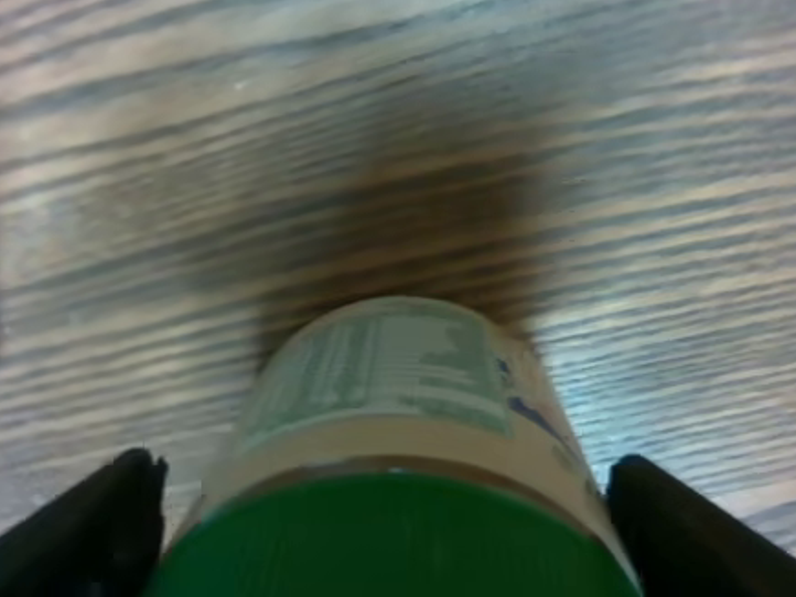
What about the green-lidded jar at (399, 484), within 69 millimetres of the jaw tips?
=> yes
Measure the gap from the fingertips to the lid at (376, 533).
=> approx. 3.6 centimetres
